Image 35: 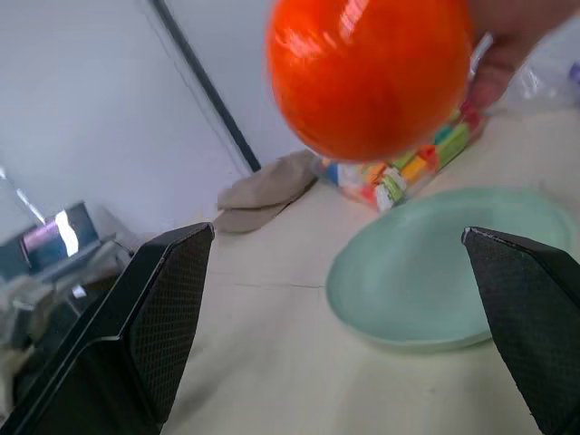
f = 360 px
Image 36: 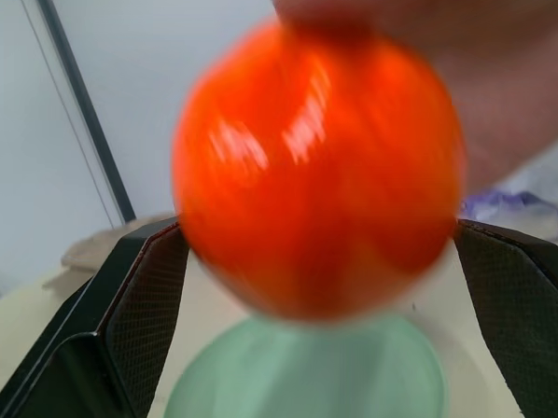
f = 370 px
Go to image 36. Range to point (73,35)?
33.7 inches

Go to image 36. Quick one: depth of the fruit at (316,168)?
2.7 inches

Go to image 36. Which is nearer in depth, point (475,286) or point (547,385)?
point (547,385)

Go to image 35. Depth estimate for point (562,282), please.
2.6 inches

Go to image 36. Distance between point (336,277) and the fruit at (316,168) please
0.9 inches

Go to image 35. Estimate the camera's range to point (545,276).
2.7 inches

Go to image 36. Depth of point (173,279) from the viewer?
3.2 inches

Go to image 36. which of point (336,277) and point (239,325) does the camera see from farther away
point (239,325)

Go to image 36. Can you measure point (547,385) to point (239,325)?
12.2 inches

